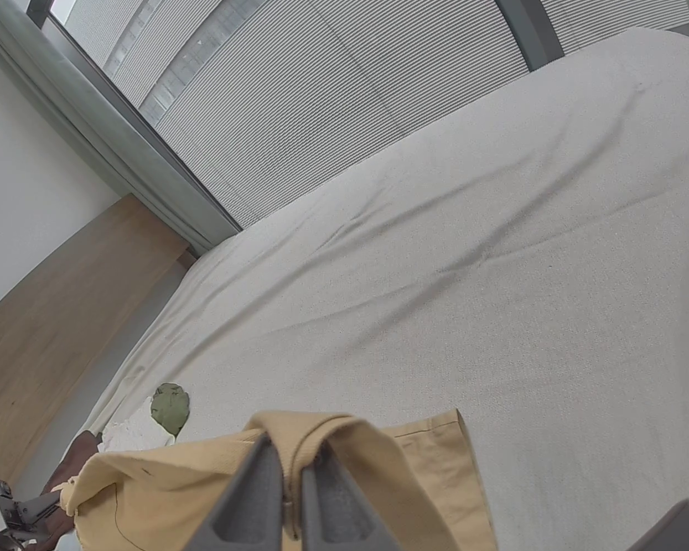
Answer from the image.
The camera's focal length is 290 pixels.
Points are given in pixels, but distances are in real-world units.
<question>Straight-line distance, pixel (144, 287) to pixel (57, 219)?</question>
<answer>Roughly 48.7 cm.</answer>
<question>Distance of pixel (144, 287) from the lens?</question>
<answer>Its depth is about 99.5 cm.</answer>
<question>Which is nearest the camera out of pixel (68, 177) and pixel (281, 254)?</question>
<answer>The nearer one is pixel (281, 254).</answer>
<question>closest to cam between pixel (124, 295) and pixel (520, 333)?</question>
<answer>Should be pixel (520, 333).</answer>
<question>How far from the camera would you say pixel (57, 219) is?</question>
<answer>79.9 cm or so.</answer>
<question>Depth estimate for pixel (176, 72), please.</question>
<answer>The depth is 86.6 cm.</answer>
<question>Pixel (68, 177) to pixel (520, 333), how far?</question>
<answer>About 158.3 cm, straight-line.</answer>
